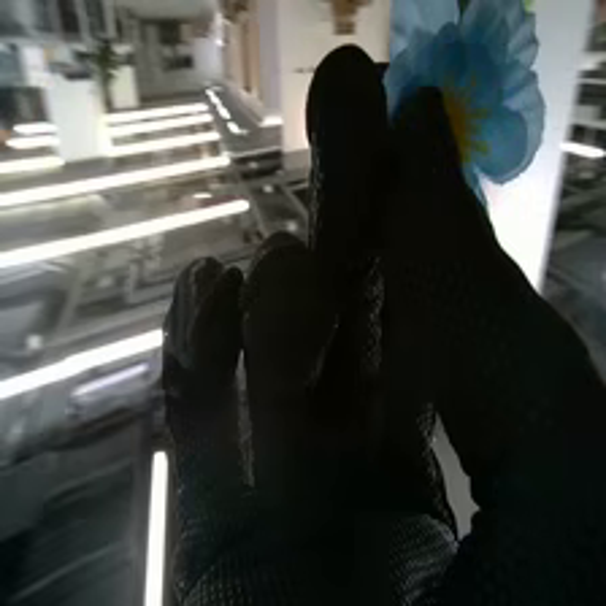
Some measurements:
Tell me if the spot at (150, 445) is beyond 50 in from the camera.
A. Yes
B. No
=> A
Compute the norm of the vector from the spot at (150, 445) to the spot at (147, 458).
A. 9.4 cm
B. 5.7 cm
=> A
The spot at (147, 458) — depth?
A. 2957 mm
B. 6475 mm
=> A
